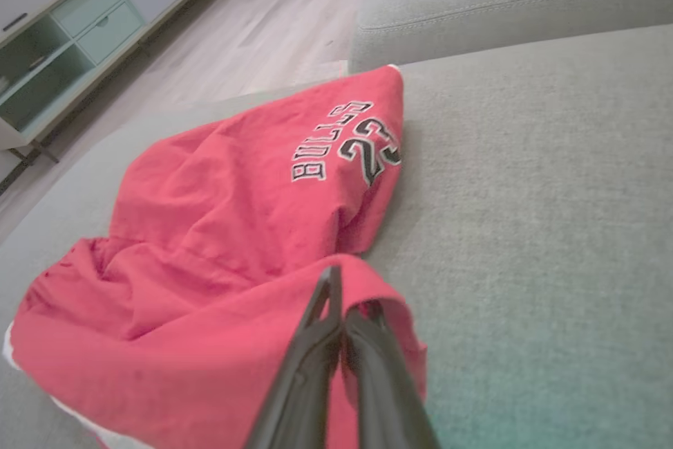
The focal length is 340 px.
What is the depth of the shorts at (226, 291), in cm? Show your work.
True size ≈ 20.1 cm
Edge pixels: (18, 367), (374, 239)
Size in pixels = √((374 - 18)² + (367 - 239)²) = 378 px
Distance = focal length · true size / size in pixels = 340 · 20.1 / 378 = 18.1 cm
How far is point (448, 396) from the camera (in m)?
0.132
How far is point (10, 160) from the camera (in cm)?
172.1
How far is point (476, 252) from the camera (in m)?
0.160
